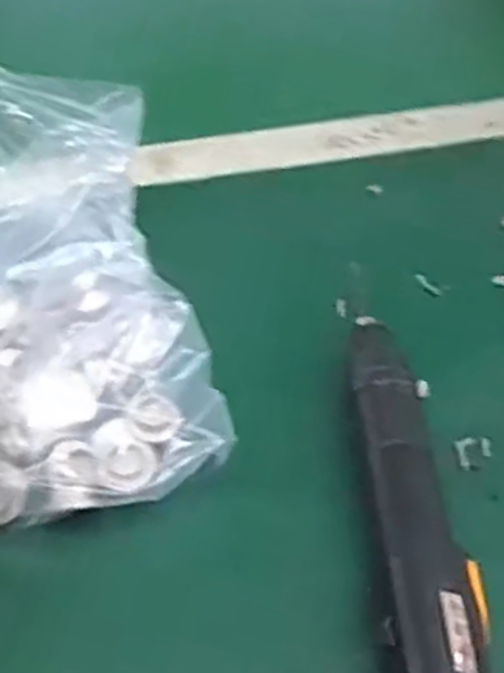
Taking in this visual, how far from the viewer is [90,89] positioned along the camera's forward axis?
42.1cm

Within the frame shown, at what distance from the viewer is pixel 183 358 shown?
0.44 meters

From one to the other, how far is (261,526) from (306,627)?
0.140 ft

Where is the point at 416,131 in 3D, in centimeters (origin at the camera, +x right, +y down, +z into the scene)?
(10.9, -13.7, 61.2)

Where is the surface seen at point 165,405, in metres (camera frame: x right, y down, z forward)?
(-0.039, 0.030, 0.426)

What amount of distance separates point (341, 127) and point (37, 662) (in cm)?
38.2

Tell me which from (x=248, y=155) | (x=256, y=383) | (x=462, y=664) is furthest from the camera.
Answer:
(x=248, y=155)

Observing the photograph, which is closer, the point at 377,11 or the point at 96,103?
the point at 96,103

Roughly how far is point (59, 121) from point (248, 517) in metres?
0.18

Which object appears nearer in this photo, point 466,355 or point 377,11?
point 466,355

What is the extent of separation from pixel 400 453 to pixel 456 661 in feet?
0.30

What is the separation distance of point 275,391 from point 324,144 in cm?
22.1

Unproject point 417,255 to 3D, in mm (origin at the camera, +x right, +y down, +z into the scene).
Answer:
(94, -47, 528)

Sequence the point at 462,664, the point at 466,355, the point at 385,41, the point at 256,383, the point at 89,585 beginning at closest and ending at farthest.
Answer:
the point at 462,664 → the point at 89,585 → the point at 256,383 → the point at 466,355 → the point at 385,41

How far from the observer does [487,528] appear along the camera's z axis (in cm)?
43.3

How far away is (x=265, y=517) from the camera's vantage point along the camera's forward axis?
400 millimetres

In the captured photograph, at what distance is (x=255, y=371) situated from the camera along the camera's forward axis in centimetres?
44.3

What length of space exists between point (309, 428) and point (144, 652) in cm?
11.5

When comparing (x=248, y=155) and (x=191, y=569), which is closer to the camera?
(x=191, y=569)

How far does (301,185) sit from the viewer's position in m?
0.55

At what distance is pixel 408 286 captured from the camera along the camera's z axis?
0.51 m

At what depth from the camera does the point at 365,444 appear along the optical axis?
0.42m

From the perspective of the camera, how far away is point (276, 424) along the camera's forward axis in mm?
424
